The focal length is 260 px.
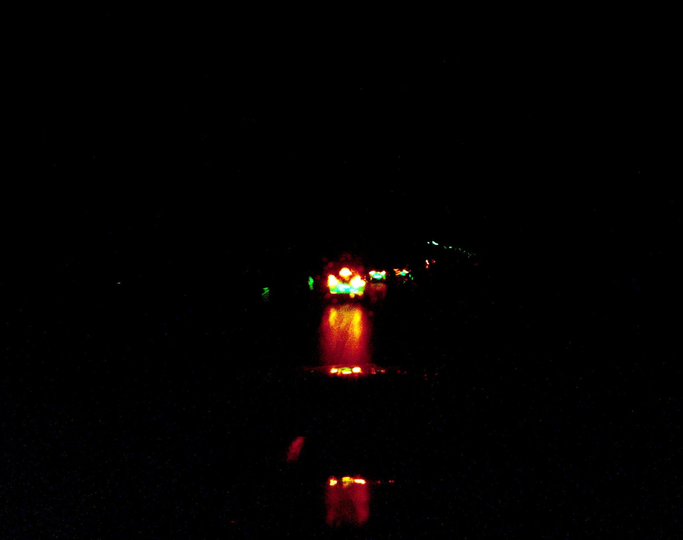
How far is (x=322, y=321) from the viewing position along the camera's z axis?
24.6 feet

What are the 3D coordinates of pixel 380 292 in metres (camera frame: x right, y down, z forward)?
(2.09, 1.47, 15.78)

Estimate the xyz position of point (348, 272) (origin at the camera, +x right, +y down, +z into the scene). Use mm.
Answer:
(111, 176, 12279)

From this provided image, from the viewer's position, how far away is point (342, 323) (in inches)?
284

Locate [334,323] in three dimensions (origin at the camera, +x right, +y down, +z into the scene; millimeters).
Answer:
(-326, 1521, 7131)

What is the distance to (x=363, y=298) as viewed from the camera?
12.6m

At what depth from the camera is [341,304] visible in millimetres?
11416

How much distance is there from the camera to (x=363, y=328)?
22.0 ft

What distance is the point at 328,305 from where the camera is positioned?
11.6 meters

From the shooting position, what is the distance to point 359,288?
39.7ft

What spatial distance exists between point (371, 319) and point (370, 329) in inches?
56.3

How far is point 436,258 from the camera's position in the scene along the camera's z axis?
1938 cm

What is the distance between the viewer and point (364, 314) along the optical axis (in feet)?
28.0

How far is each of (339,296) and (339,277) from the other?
0.86 m
